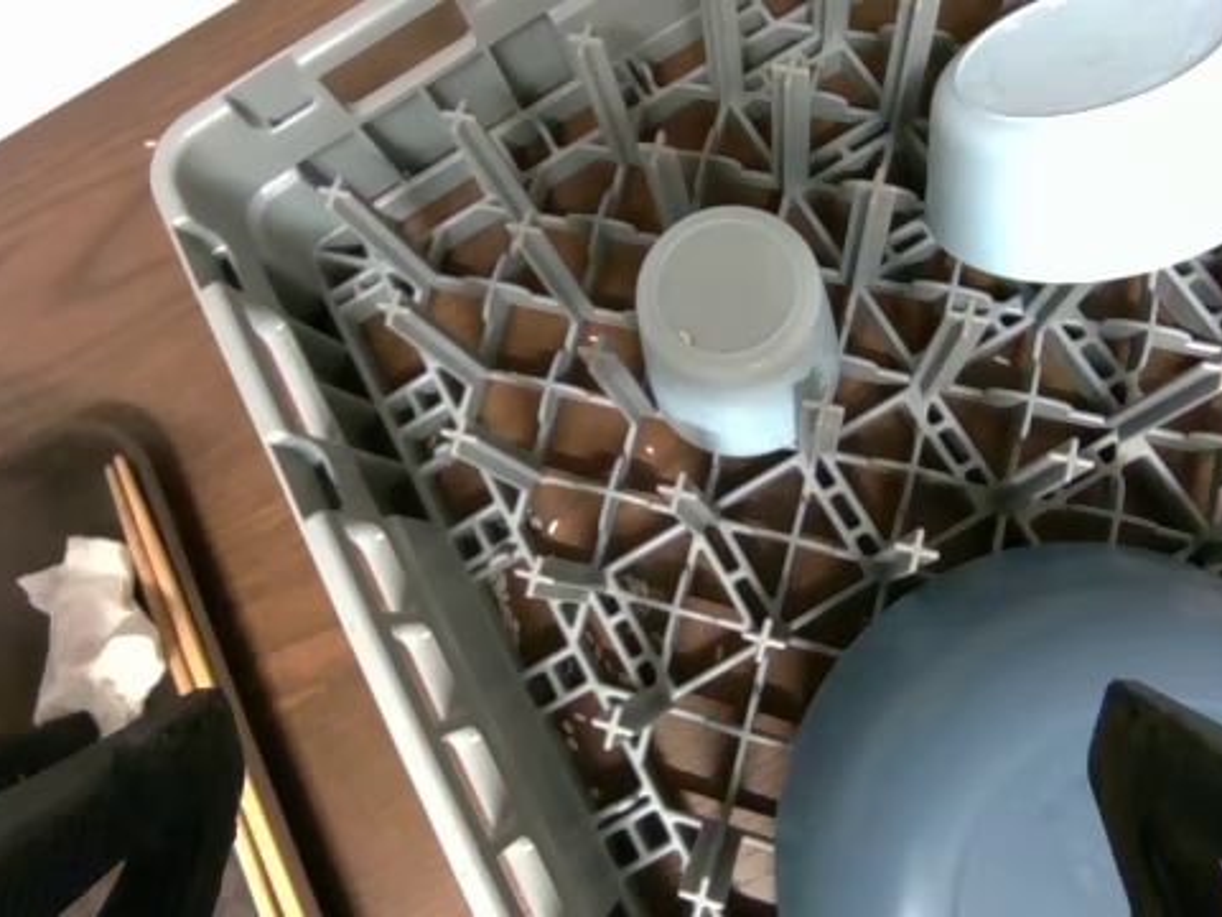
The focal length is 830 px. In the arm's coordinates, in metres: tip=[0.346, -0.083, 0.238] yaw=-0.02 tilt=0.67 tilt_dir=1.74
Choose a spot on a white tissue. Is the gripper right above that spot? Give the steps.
White tissue: at (105, 666)
Where the gripper would land: (762, 682)
Gap right in the picture ≈ -0.285 m
Gap up in the picture ≈ 0.001 m
Picture right, in the arm's axes = (cos(yaw), sin(yaw)) = (cos(-0.02), sin(-0.02)) = (1.000, -0.020)
Picture up, in the arm's axes = (-sin(yaw), cos(yaw)) = (0.020, 1.000)
Move = gap right × picture right + gap up × picture up = -0.285 × (1.000, -0.020) + 0.001 × (0.020, 1.000) = (-0.285, 0.007) m
New position = tip + move = (0.346, -0.083) + (-0.285, 0.007) = (0.061, -0.076) m
Length of the move = √((-0.285)² + 0.007²) = 0.285 m
Lined up (within 0.02 m)? 0.285 ≥ 0.02, so no
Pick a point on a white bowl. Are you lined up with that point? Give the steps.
White bowl: at (1113, 126)
Where the gripper would land: (762, 682)
Gap right in the picture ≈ 0.107 m
Gap up in the picture ≈ 0.157 m
Picture right, in the arm's axes = (cos(yaw), sin(yaw)) = (cos(-0.02), sin(-0.02)) = (1.000, -0.020)
Picture up, in the arm's axes = (-sin(yaw), cos(yaw)) = (0.020, 1.000)
Move = gap right × picture right + gap up × picture up = 0.107 × (1.000, -0.020) + 0.157 × (0.020, 1.000) = (0.110, 0.155) m
New position = tip + move = (0.346, -0.083) + (0.110, 0.155) = (0.456, 0.072) m
Length of the move = √(0.110² + 0.155²) = 0.190 m
Lined up (within 0.02 m)? 0.190 ≥ 0.02, so no
